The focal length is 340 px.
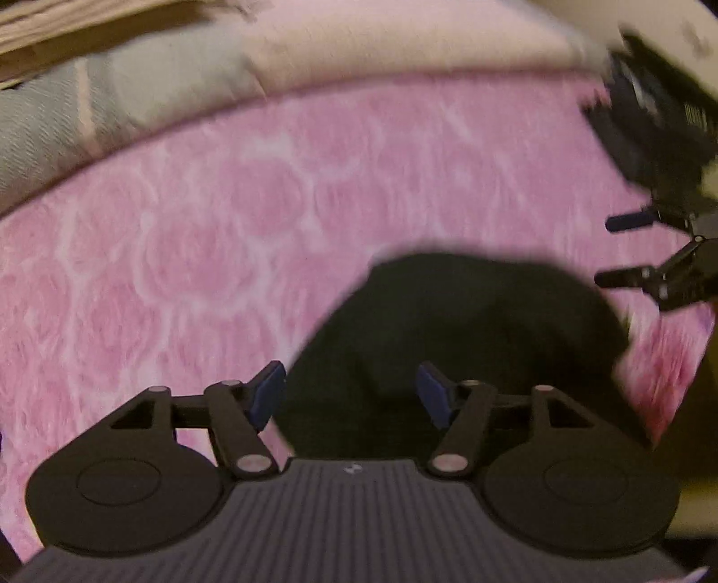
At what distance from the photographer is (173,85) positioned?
0.334 meters

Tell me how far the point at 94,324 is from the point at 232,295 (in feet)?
0.513

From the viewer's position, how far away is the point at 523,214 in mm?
398

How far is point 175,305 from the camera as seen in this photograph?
0.965 ft

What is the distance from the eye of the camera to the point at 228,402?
0.090 meters

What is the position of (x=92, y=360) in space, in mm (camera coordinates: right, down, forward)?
(-261, 66, 257)

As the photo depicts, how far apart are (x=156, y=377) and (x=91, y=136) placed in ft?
1.055

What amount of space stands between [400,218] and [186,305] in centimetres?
23.9

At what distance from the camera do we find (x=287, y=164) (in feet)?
1.235

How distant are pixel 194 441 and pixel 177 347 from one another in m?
0.087

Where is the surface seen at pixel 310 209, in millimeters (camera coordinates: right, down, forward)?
(-51, -90, 357)

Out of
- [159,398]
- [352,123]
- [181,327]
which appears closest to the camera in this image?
[159,398]

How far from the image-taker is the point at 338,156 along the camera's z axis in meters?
0.391

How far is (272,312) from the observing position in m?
0.303

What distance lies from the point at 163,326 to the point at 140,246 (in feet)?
0.324

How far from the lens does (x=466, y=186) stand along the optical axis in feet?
1.316

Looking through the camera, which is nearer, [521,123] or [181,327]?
[181,327]

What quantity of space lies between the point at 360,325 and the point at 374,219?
0.122 metres

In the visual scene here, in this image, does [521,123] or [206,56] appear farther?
[521,123]

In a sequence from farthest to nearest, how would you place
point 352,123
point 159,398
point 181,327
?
point 352,123 > point 181,327 > point 159,398

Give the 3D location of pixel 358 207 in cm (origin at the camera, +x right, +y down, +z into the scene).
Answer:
(0.1, -9.4, 36.6)

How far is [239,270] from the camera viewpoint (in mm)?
319

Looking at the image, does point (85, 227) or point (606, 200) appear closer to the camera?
point (85, 227)
